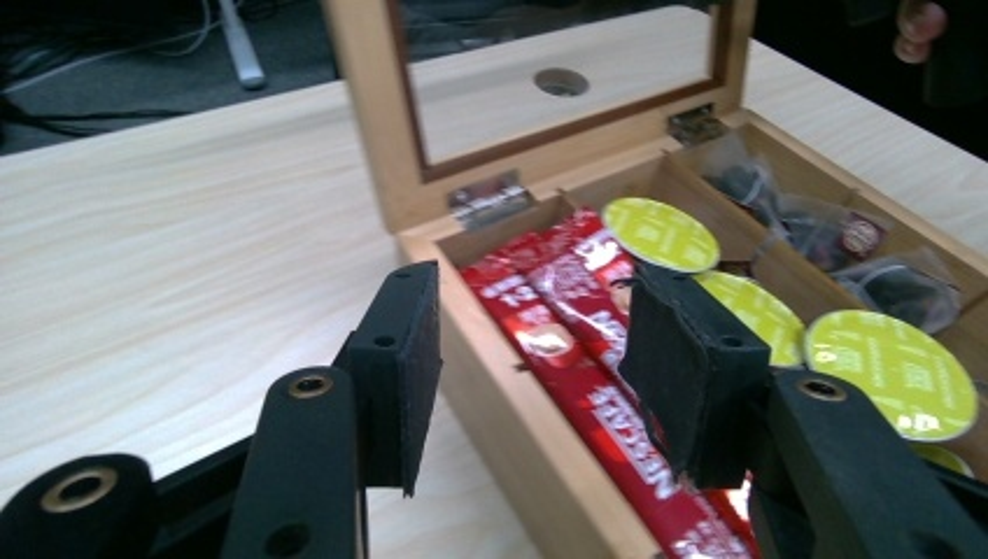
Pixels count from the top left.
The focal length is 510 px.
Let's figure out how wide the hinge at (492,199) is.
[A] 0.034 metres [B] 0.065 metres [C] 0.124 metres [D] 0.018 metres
[D] 0.018 metres
